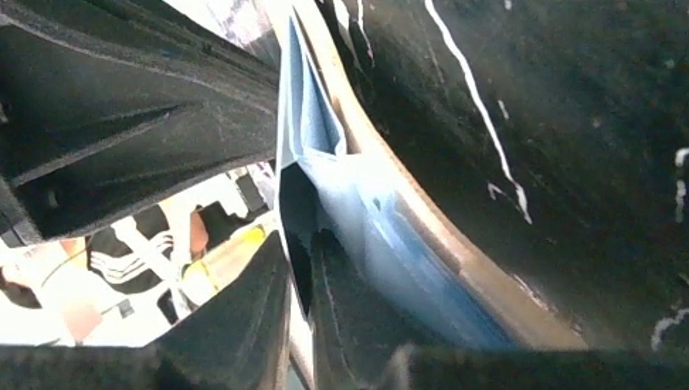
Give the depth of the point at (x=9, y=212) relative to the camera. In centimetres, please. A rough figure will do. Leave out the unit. 14
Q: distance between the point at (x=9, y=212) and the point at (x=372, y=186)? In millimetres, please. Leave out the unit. 91
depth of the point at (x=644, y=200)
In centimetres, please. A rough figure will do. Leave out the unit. 6
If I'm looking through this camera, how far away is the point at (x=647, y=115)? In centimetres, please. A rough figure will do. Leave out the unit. 5
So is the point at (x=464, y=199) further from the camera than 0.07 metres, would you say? yep
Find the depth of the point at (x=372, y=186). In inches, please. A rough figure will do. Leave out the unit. 5
